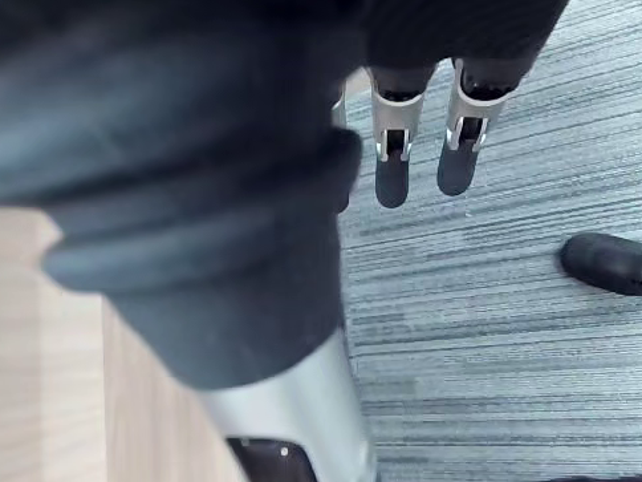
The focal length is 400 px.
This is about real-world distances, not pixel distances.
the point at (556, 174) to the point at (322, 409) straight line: 60.2 centimeters
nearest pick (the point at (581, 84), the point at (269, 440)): the point at (269, 440)
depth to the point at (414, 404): 57.6 centimeters
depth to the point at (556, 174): 55.3 centimeters
